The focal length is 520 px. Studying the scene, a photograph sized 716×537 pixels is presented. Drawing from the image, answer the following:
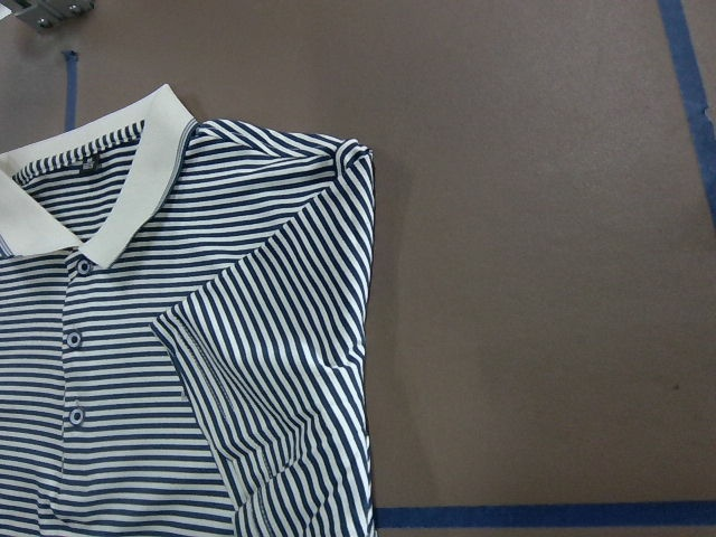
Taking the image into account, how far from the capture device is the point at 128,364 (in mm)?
331

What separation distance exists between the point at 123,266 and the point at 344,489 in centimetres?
20.8

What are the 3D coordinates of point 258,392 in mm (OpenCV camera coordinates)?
(-55, 69, 285)

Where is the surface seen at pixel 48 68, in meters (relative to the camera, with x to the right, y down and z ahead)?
(-0.252, -0.160, 0.417)

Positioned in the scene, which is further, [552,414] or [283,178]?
[283,178]

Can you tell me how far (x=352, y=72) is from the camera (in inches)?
12.56

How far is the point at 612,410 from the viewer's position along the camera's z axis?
0.24 meters

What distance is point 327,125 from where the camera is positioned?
319 mm

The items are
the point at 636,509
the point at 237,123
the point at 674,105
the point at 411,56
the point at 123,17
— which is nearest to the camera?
the point at 636,509

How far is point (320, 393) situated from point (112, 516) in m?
0.16

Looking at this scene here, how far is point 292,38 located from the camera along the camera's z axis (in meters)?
0.34

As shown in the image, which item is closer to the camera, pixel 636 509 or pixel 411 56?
pixel 636 509

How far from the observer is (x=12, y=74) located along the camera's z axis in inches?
16.98

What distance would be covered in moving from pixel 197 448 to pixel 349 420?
0.10 m

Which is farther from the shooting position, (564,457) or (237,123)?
(237,123)

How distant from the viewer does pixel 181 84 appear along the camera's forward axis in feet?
1.20

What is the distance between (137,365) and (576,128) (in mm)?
293

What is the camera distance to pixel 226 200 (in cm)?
32.7

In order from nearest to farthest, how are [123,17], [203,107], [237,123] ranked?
[237,123] < [203,107] < [123,17]

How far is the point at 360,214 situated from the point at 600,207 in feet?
0.40

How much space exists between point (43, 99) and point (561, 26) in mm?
386

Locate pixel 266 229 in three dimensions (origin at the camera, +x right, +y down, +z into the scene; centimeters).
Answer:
(-5.6, -2.2, 31.5)

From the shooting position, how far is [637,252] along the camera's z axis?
9.62 inches
